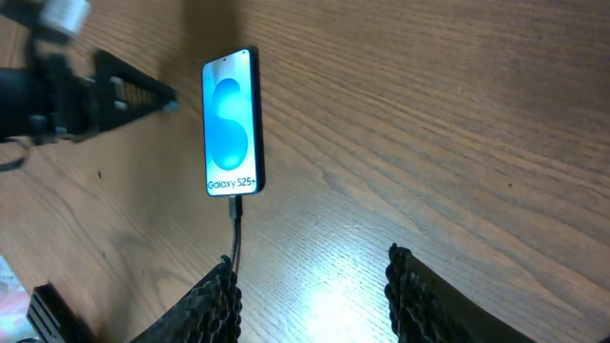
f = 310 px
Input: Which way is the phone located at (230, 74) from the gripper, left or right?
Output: left
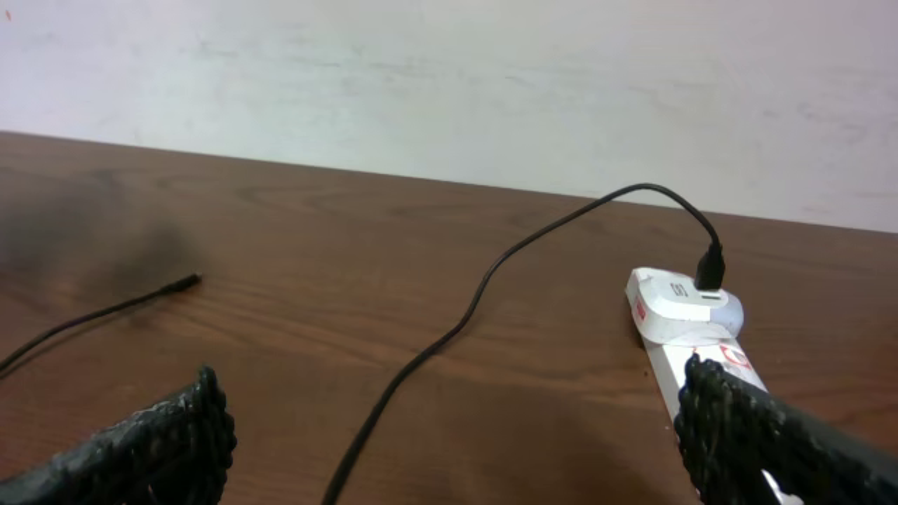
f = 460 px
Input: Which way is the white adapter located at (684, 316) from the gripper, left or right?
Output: right
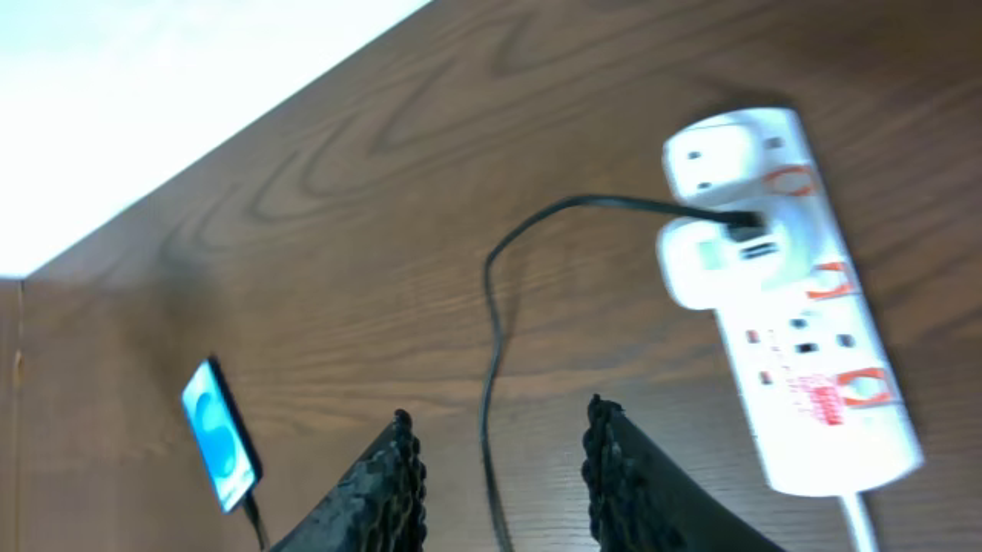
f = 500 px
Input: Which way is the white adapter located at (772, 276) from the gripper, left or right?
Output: right
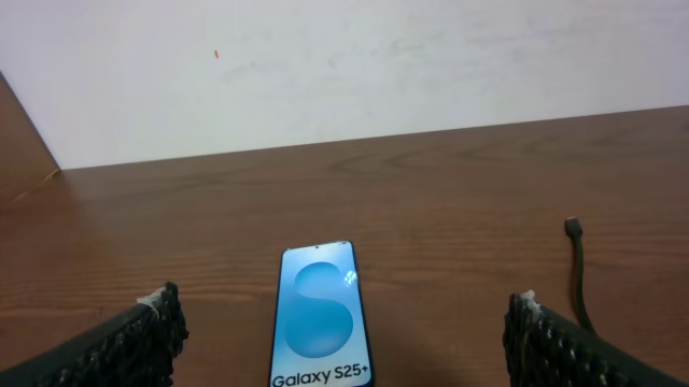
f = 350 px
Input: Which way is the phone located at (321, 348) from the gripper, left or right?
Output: left
